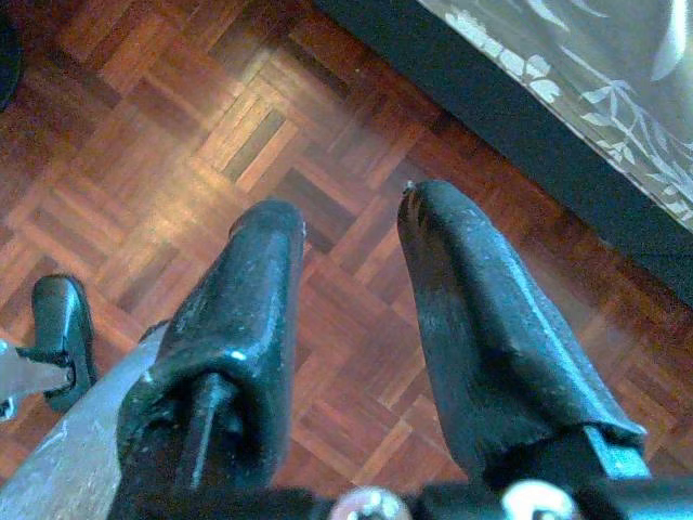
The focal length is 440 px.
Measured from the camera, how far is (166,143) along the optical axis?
25.68 inches

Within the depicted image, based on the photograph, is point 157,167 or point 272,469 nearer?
point 272,469

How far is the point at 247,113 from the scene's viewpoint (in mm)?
662

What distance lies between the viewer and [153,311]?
0.66 m

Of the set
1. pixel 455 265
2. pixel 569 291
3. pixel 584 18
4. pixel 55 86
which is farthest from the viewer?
pixel 569 291

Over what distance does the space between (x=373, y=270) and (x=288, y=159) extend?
0.718 feet

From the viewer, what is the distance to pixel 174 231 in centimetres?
66.1

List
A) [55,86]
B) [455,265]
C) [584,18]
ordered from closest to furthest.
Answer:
[455,265] < [584,18] < [55,86]

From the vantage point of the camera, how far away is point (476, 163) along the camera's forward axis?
699 mm

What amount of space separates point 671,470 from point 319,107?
885 millimetres

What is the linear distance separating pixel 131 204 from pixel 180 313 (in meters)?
0.66

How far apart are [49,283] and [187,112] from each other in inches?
12.62

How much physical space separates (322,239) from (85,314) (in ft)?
1.21

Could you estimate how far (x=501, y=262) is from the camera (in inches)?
2.54

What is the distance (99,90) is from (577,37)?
0.63 metres

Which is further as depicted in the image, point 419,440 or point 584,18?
point 419,440

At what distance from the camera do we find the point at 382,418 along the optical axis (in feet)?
2.36

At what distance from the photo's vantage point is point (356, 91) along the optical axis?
2.206 ft

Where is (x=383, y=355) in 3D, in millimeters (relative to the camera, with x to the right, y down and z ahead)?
(64, 161, 713)

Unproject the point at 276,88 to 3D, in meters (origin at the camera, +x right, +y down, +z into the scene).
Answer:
(-0.104, -0.258, 0.662)

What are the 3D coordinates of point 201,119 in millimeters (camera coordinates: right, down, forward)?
(-216, -208, 655)

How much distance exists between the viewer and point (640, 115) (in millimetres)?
413

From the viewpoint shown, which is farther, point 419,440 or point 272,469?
point 419,440
